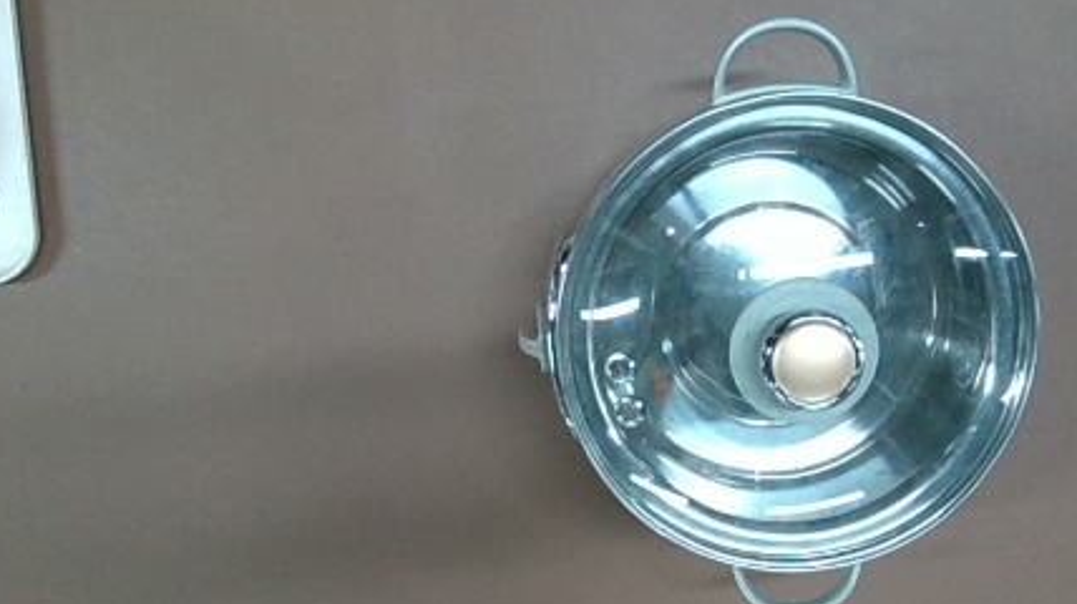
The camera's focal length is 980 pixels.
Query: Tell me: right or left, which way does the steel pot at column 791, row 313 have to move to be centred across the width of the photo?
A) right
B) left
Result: B) left
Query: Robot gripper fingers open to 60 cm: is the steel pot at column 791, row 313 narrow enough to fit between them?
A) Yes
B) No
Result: A) Yes
